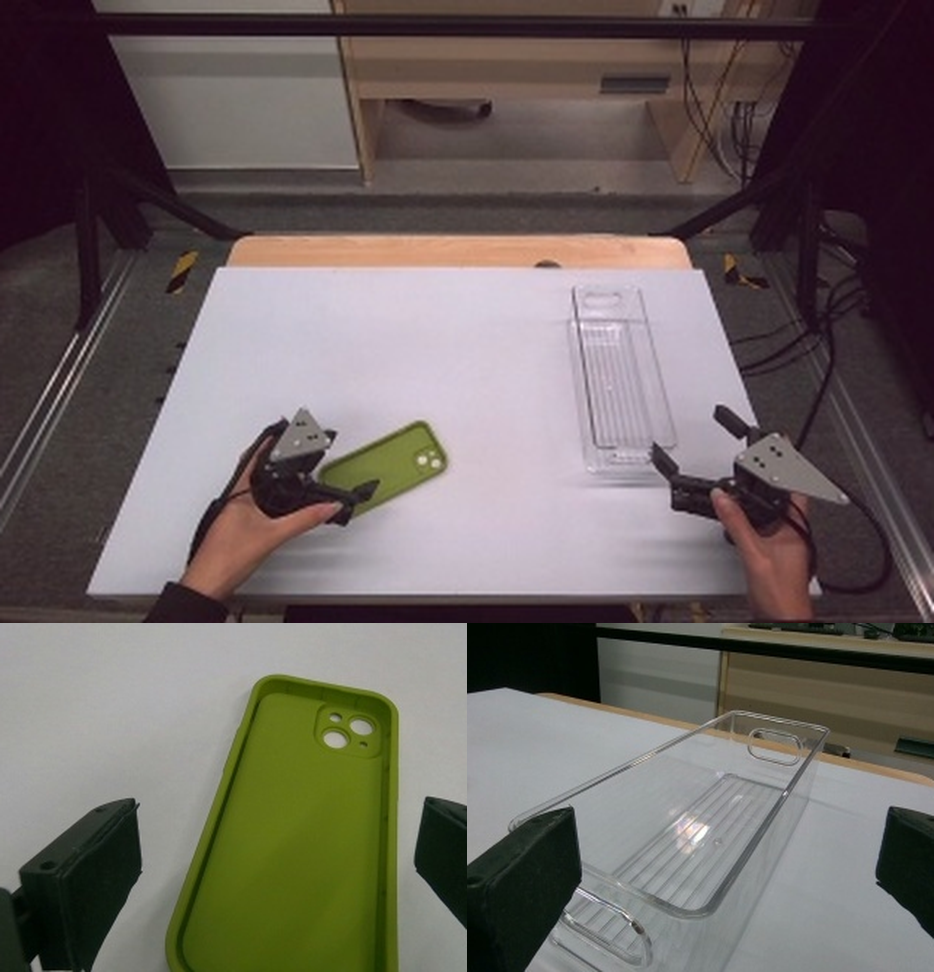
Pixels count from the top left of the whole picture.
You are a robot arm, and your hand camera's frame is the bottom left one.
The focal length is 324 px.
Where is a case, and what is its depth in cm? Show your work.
Location: (299, 839)
Opposite edges: (206, 823), (396, 823)
Span in pixels = 396 - 206 = 190 px
Physical span ≈ 8.1 cm
Depth = focal length · physical span / span in pixels = 324 · 8.1 / 190 = 13.8 cm
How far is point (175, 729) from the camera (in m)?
0.172
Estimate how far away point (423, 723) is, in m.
0.179
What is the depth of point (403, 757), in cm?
16.5
